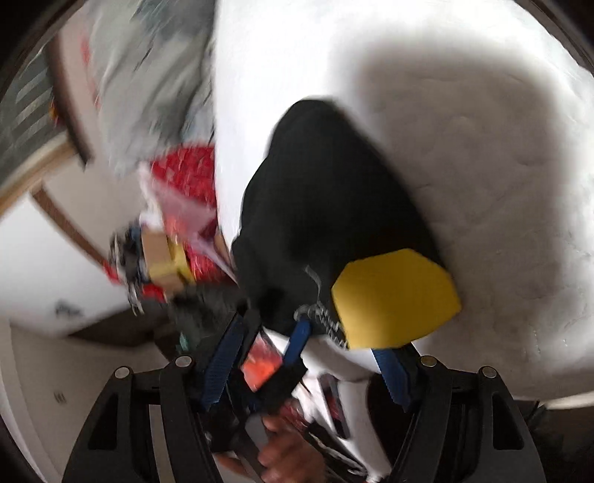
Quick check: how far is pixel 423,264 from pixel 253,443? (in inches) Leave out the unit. 8.2
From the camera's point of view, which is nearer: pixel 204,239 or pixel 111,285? pixel 204,239
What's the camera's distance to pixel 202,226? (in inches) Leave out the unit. 31.7
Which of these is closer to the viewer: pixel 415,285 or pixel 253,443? pixel 415,285
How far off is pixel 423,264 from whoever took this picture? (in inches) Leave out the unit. 3.2
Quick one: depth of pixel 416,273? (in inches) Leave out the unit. 3.1
